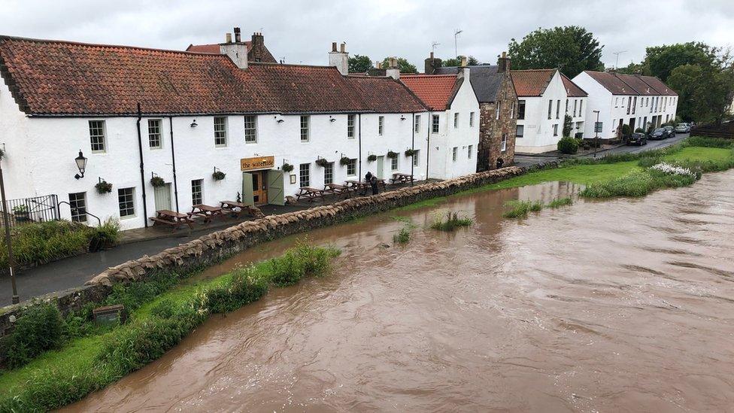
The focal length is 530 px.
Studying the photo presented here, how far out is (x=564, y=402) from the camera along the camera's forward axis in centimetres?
1096

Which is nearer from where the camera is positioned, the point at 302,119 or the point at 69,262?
the point at 69,262

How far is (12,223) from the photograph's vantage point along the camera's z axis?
18.0 m

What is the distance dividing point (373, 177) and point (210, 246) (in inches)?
533

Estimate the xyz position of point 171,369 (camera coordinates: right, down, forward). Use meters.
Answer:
(-4.45, 3.72, 12.17)

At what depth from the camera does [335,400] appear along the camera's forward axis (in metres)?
11.1

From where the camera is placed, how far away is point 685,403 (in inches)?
432

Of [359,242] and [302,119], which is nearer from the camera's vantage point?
[359,242]

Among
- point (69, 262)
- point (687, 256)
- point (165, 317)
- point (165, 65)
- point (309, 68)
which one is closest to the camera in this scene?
point (165, 317)

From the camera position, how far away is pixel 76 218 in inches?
776

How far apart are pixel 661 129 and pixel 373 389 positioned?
6679 cm

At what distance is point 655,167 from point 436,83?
17.0 metres

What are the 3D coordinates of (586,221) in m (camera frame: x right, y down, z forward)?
(10.65, 0.73, 25.92)

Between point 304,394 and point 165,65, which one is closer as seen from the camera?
point 304,394

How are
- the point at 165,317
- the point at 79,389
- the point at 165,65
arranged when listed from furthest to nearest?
the point at 165,65 > the point at 165,317 > the point at 79,389

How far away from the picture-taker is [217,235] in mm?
19219

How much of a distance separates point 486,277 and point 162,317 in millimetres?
10215

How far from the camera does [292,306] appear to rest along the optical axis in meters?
15.5

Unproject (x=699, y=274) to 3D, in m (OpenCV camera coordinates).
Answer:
(11.31, 2.30, 18.17)

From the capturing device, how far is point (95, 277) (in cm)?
1478

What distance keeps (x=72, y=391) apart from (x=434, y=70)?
1665 inches

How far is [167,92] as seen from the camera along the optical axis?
22672mm

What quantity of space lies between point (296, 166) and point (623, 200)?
62.2ft
